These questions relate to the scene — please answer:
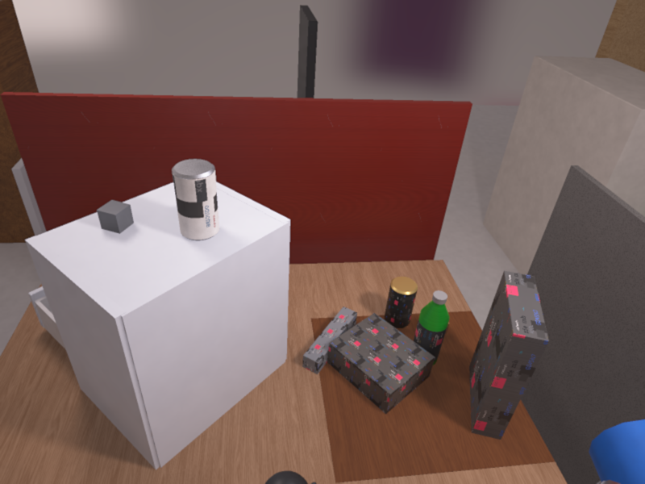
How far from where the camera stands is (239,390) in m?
0.951

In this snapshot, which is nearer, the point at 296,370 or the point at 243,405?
the point at 243,405

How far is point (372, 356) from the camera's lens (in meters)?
1.002

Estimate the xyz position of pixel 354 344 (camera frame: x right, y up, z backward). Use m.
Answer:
(0.070, -0.227, -1.026)

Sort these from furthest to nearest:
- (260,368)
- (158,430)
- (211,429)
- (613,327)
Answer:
1. (613,327)
2. (260,368)
3. (211,429)
4. (158,430)

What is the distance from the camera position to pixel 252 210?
0.870m

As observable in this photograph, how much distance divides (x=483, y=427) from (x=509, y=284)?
11.56 inches

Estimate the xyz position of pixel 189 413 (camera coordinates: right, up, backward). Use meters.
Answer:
(-0.242, -0.311, -0.842)

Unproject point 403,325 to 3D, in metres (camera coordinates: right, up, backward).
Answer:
(0.202, -0.208, -1.158)

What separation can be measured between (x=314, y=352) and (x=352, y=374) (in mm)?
98

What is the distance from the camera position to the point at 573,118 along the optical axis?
231.6cm

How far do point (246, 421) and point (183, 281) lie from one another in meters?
0.387

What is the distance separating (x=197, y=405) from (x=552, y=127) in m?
2.369

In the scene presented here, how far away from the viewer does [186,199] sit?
730mm

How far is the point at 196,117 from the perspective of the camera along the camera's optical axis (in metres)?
1.157

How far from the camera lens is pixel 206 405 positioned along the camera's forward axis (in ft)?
2.878

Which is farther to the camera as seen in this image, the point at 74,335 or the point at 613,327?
the point at 613,327

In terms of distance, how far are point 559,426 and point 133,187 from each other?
1.398m

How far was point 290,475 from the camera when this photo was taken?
0.587 meters

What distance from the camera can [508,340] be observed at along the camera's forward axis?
796 millimetres

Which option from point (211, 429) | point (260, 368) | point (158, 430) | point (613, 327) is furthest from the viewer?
point (613, 327)

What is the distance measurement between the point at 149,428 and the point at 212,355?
153mm

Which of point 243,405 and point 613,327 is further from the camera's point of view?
point 613,327
